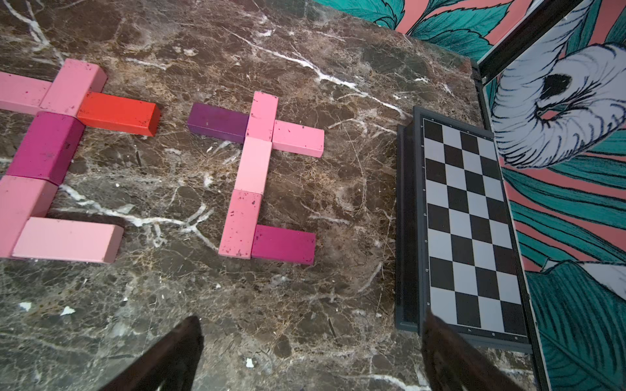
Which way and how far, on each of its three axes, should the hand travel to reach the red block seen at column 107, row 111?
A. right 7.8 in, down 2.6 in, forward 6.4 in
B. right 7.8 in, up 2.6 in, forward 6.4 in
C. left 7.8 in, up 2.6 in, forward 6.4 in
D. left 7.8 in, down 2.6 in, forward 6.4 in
C
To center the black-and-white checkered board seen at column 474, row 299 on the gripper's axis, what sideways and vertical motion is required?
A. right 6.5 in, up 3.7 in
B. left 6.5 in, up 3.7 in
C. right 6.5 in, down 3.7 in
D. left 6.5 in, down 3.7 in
C
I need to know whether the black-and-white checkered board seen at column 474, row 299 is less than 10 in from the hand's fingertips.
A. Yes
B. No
A
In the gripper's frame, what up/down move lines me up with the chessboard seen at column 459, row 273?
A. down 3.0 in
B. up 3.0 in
A
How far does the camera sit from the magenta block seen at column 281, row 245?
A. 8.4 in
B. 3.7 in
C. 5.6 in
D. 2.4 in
A
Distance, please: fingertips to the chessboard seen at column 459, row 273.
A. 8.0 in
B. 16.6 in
A
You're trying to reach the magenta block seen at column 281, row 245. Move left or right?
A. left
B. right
A
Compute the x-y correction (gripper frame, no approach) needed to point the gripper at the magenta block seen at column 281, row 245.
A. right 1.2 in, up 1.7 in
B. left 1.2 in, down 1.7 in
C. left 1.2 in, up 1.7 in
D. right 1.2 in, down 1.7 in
B
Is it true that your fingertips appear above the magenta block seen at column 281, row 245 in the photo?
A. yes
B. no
B
